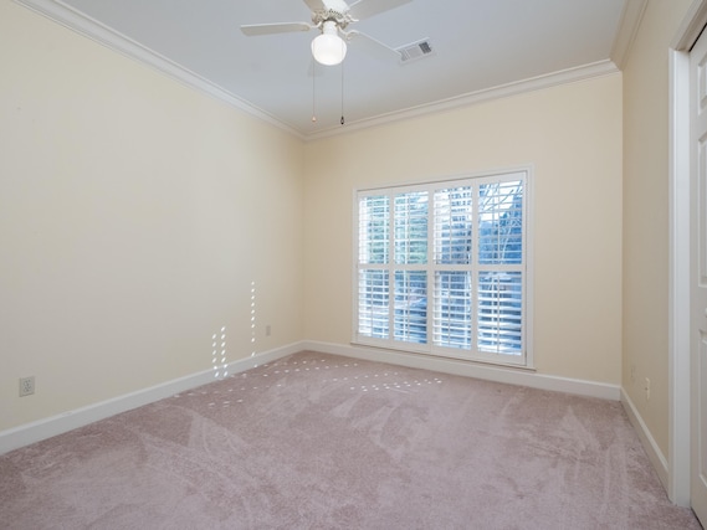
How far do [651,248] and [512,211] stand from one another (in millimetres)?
1313

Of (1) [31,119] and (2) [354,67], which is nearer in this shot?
(1) [31,119]

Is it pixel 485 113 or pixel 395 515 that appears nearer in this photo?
pixel 395 515

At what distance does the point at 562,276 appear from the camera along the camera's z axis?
10.1 feet

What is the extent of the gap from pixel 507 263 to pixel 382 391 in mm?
1638

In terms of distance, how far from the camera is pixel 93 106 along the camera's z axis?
8.11 ft

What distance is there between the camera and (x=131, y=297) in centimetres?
270

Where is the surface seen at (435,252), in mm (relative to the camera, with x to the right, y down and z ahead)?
(849, -127, 3652)

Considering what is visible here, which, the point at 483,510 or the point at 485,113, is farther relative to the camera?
the point at 485,113

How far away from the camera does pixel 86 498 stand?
1659 millimetres

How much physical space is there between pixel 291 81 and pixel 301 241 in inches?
75.0

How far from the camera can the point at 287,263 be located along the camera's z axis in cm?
429

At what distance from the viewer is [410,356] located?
378 cm

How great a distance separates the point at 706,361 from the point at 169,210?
349 centimetres

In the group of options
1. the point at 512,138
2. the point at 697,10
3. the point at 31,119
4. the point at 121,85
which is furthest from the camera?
the point at 512,138

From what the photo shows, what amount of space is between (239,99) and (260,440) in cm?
314

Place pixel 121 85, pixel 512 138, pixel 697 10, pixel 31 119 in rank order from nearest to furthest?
pixel 697 10
pixel 31 119
pixel 121 85
pixel 512 138

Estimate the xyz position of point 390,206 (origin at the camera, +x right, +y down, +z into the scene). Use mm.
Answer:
(415, -651, 3932)

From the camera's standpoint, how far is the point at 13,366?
209 centimetres

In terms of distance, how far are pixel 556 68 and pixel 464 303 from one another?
2.19 metres

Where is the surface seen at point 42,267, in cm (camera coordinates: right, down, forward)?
(-198, 2, 222)

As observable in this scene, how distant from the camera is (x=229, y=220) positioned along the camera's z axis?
3536mm

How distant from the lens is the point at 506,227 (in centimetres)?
329
